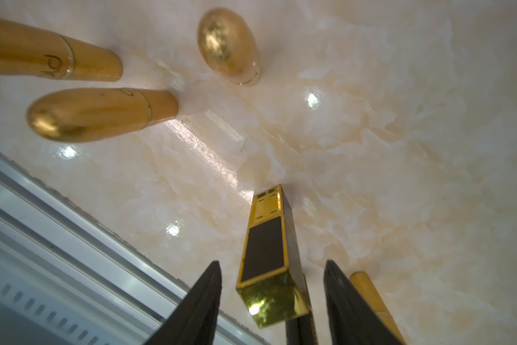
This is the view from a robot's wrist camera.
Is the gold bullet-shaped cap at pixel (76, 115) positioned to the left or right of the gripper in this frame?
left

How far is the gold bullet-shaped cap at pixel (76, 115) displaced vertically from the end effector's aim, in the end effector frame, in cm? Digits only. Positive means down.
-7.2

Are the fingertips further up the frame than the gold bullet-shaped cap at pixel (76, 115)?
no

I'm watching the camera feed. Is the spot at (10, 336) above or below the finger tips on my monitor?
below

